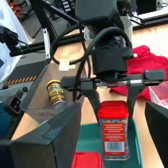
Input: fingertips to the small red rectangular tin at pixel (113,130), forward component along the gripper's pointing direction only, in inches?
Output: 3.8 inches
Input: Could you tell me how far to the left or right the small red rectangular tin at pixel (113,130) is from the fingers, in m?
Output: 0.012 meters to the right
